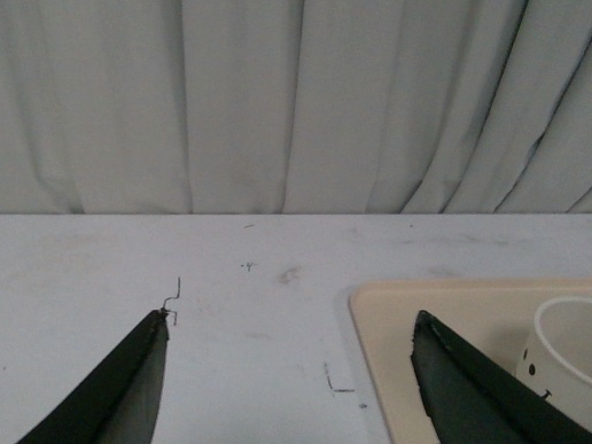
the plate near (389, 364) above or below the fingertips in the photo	Below.
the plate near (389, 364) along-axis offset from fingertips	0.201 m.
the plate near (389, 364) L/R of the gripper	Right.
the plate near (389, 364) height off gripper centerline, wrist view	0.248 m down.
